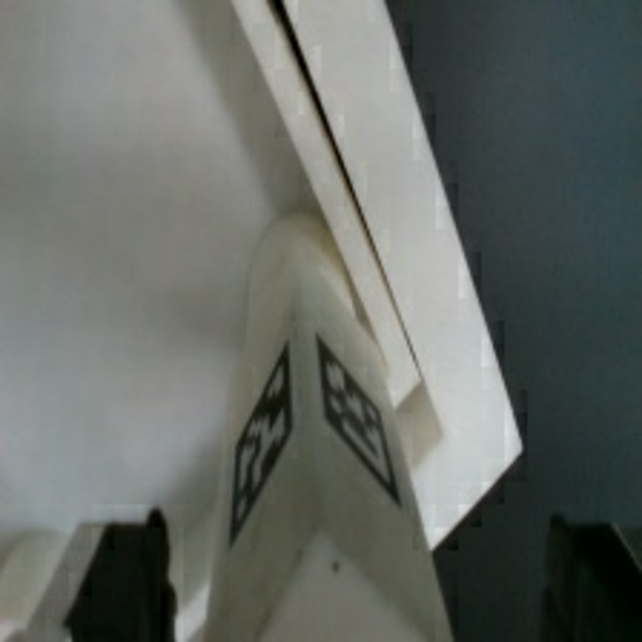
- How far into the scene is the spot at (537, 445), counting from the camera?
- 7.2 inches
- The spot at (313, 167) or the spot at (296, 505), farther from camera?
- the spot at (313, 167)
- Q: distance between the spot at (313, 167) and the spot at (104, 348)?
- 3.2 inches
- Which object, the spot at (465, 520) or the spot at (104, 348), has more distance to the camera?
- the spot at (465, 520)
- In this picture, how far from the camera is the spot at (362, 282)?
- 5.0 inches
